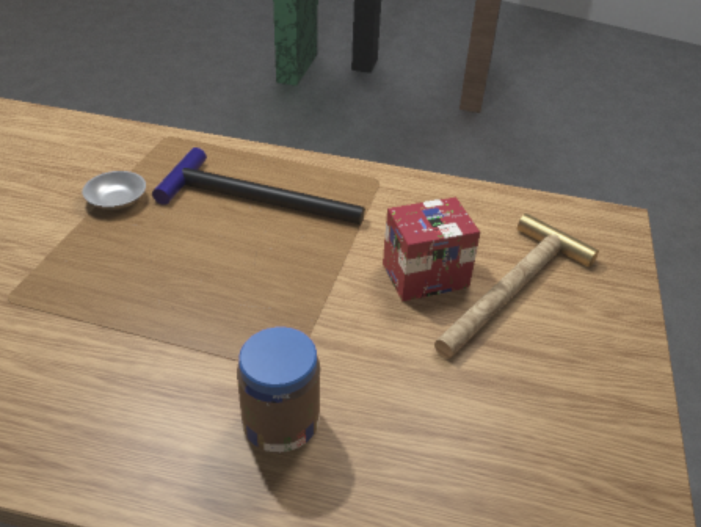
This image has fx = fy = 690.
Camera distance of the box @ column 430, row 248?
31.4 inches
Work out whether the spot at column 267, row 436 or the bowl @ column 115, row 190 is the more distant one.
the bowl @ column 115, row 190
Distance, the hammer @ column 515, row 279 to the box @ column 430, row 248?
4.9 inches
